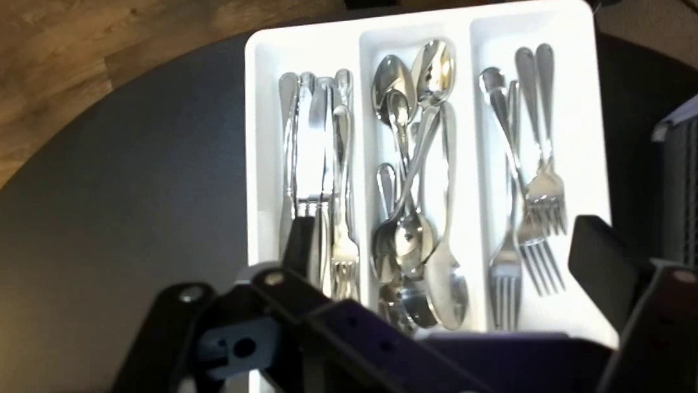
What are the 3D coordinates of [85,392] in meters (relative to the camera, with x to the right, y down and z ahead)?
(-0.255, 0.190, 0.464)

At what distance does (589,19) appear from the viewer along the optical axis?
36.5 centimetres

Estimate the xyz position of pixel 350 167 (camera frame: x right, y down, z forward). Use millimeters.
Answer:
(1, -26, 420)

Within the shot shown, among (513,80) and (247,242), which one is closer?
(513,80)

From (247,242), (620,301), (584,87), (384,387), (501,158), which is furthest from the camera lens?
(247,242)

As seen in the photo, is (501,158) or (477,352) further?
(501,158)

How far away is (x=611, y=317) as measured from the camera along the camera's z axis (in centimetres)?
13.3

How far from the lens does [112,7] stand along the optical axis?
1331 mm

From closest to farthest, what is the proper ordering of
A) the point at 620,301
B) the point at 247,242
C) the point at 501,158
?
1. the point at 620,301
2. the point at 501,158
3. the point at 247,242

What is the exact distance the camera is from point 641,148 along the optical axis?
394 millimetres

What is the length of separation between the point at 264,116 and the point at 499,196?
0.716 feet

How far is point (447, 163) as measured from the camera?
40.8 centimetres

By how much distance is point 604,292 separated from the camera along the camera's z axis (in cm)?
13.6

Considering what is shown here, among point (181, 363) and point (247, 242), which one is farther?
point (247, 242)

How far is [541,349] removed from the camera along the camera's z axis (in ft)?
0.30

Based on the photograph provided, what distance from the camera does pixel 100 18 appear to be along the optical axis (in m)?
1.33

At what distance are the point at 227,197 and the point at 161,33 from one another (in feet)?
3.42

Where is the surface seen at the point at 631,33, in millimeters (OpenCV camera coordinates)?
(672, -389, 1102)

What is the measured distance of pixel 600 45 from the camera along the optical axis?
1.332ft

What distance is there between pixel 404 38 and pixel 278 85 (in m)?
0.12

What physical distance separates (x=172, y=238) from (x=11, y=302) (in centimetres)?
18.3

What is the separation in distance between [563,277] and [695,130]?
0.15m

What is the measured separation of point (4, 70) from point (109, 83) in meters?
0.33
